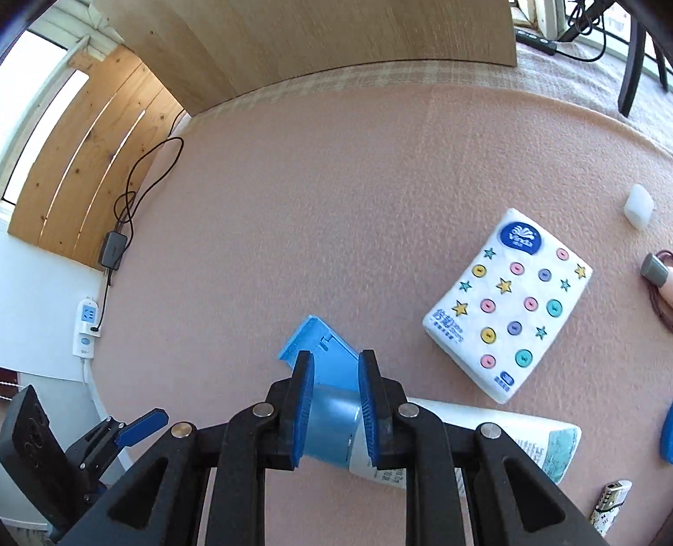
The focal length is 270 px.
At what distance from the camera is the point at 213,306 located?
0.215 meters

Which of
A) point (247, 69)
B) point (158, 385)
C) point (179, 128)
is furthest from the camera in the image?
point (179, 128)

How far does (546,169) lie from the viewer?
124mm

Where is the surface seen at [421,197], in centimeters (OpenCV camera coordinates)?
(5.3, -4.8, 15.9)

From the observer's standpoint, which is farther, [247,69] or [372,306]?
[247,69]

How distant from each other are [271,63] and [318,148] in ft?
0.634

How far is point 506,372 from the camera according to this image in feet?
0.290

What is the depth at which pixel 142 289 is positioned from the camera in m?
0.300

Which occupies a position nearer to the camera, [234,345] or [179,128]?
[234,345]

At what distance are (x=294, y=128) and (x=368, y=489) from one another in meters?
0.303

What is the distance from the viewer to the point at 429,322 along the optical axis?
11.0 cm

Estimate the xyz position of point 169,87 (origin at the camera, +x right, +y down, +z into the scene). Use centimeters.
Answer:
(-31.5, -36.3, 34.8)

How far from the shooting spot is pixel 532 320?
0.292 ft

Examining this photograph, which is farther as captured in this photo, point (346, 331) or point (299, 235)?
point (299, 235)

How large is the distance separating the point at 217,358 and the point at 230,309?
0.137 feet

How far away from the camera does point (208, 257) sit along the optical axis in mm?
238

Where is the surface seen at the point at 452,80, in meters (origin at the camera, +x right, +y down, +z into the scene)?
(0.101, -0.171, 0.176)

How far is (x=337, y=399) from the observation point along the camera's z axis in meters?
0.113

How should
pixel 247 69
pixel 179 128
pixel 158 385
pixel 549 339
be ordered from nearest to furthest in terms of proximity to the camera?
1. pixel 549 339
2. pixel 158 385
3. pixel 247 69
4. pixel 179 128

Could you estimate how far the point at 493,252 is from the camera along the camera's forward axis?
10.5 cm

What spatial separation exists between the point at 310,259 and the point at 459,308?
0.349 ft

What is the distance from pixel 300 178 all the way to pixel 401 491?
0.762 ft

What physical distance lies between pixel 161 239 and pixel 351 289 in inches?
11.26
